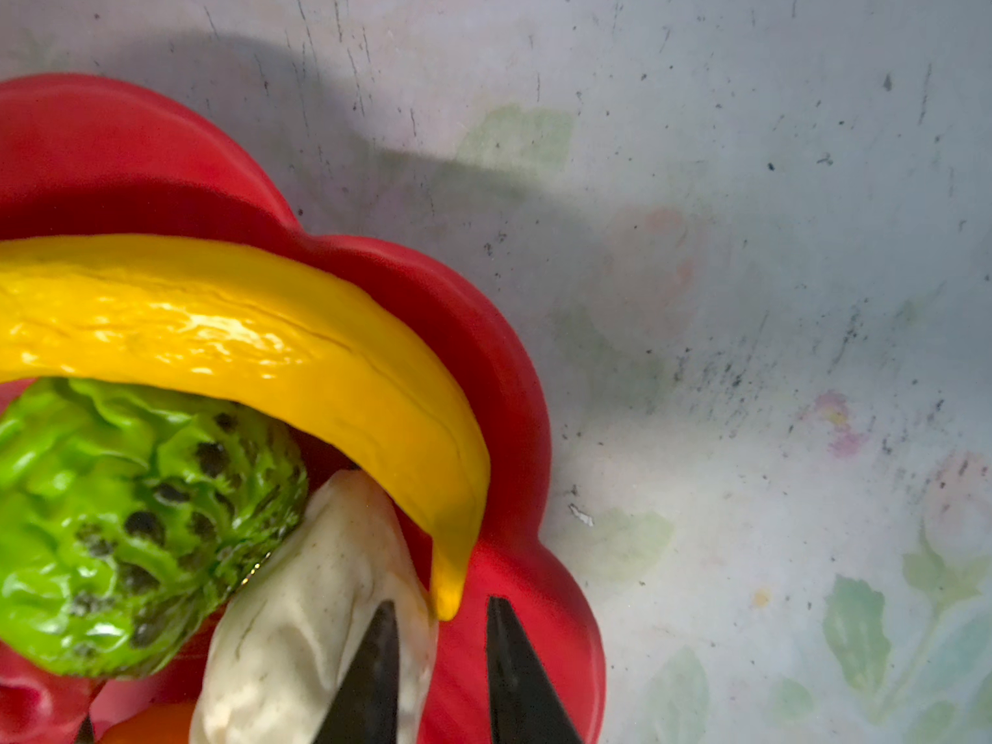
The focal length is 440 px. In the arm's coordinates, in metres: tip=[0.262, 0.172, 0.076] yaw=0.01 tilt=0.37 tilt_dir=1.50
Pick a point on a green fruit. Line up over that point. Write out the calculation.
Green fruit: at (120, 537)
Where the gripper would land: (428, 501)
Gap right in the picture ≈ -0.060 m
Gap up in the picture ≈ 0.022 m (measured in the arm's xy plane; from this camera angle, the point appears below the landing spot)
Picture right, in the arm's axes = (cos(yaw), sin(yaw)) = (cos(0.01), sin(0.01)) = (1.000, 0.010)
Picture up, in the arm's axes = (-sin(yaw), cos(yaw)) = (-0.010, 1.000)
Move = gap right × picture right + gap up × picture up = -0.060 × (1.000, 0.010) + 0.022 × (-0.010, 1.000) = (-0.060, 0.021) m
New position = tip + move = (0.262, 0.172) + (-0.060, 0.021) = (0.202, 0.193) m
Length of the move = √((-0.060)² + 0.021²) = 0.064 m
Lined up already (within 0.02 m)? 0.064 ≥ 0.02, so no
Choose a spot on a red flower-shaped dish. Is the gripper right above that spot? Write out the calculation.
Red flower-shaped dish: at (75, 141)
Where the gripper would land: (428, 501)
Gap right in the picture ≈ -0.076 m
Gap up in the picture ≈ 0.097 m
Picture right, in the arm's axes = (cos(yaw), sin(yaw)) = (cos(0.01), sin(0.01)) = (1.000, 0.010)
Picture up, in the arm's axes = (-sin(yaw), cos(yaw)) = (-0.010, 1.000)
Move = gap right × picture right + gap up × picture up = -0.076 × (1.000, 0.010) + 0.097 × (-0.010, 1.000) = (-0.077, 0.096) m
New position = tip + move = (0.262, 0.172) + (-0.077, 0.096) = (0.185, 0.268) m
Length of the move = √((-0.077)² + 0.096²) = 0.123 m
Lined up (within 0.02 m)? 0.123 ≥ 0.02, so no
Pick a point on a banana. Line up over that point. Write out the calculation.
Banana: at (143, 323)
Where the gripper would land: (428, 501)
Gap right in the picture ≈ -0.052 m
Gap up in the picture ≈ 0.060 m
Picture right, in the arm's axes = (cos(yaw), sin(yaw)) = (cos(0.01), sin(0.01)) = (1.000, 0.010)
Picture up, in the arm's axes = (-sin(yaw), cos(yaw)) = (-0.010, 1.000)
Move = gap right × picture right + gap up × picture up = -0.052 × (1.000, 0.010) + 0.060 × (-0.010, 1.000) = (-0.053, 0.059) m
New position = tip + move = (0.262, 0.172) + (-0.053, 0.059) = (0.209, 0.231) m
Length of the move = √((-0.053)² + 0.059²) = 0.079 m
Lined up already (within 0.02 m)? 0.079 ≥ 0.02, so no
